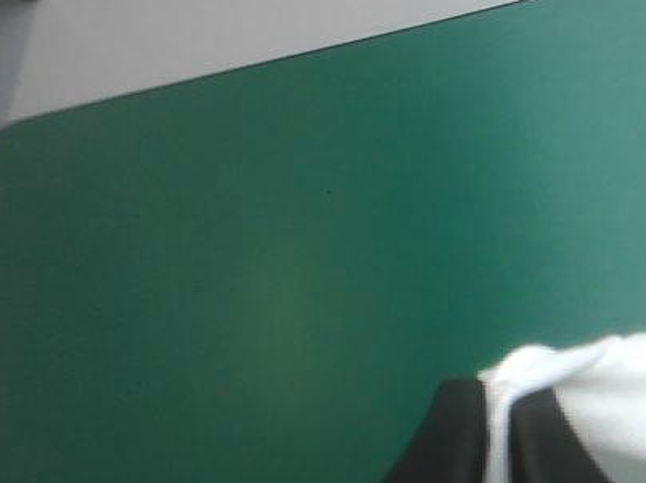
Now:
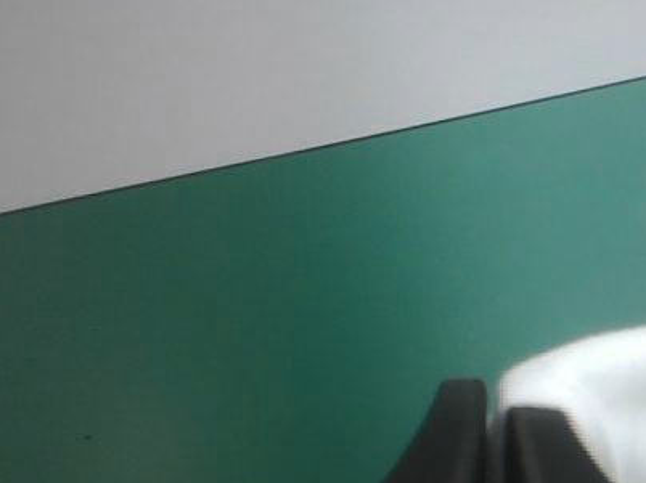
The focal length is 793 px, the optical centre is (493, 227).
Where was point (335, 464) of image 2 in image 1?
[478, 204]
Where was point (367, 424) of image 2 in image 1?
[496, 183]
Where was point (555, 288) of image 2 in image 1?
[615, 105]
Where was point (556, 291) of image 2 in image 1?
[616, 107]
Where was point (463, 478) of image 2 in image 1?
on the gripper
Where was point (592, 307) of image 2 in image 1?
[638, 116]
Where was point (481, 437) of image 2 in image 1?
on the gripper
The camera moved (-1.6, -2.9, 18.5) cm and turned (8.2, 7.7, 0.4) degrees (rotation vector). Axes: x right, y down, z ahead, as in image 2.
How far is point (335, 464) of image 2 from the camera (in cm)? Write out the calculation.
Match in image 1: (478, 204)
Lens distortion: small
Corrected for the turn = (478, 204) rotated by (-8.2, -7.7, -0.4) degrees = (370, 319)
Shift in y = 319 - 464 = -145 px
Pixels from centre = 319 - 227 = 92 px
Depth = (focal length · move down - pixels from centre · move ahead) / shift = (793 · (-2.9) - 92 · 18.5) / (-145) = (-2299.7 - 1702) / (-145) = -4001.7 / (-145) = 27.6 cm
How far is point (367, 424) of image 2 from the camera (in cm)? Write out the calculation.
Match in image 1: (496, 183)
Lens distortion: small
Corrected for the turn = (496, 183) rotated by (-8.2, -7.7, -0.4) degrees = (389, 297)
Shift in y = 297 - 424 = -127 px
Pixels from centre = 297 - 227 = 70 px
Depth = (focal length · move down - pixels from centre · move ahead) / shift = (793 · (-2.9) - 70 · 18.5) / (-127) = (-2299.7 - 1295) / (-127) = -3594.7 / (-127) = 28.3 cm
